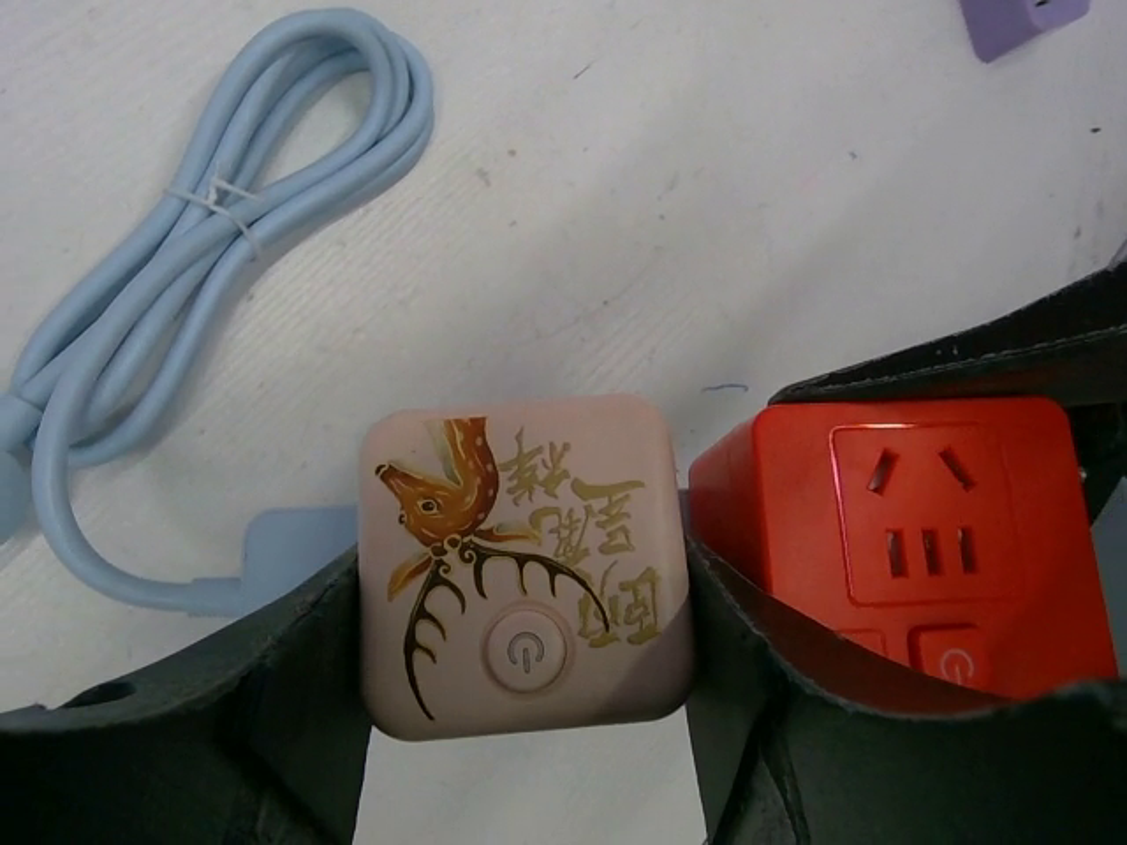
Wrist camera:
Input: Keeping the beige cube at pixel (518, 565) where it is, which way must the red socket cube at pixel (906, 529) be moved to reach it, right or left?
Output: left
Input: Is the beige cube at pixel (518, 565) narrow enough to grasp if the fingers open to 0.07m? (Y/N)
Output: Y
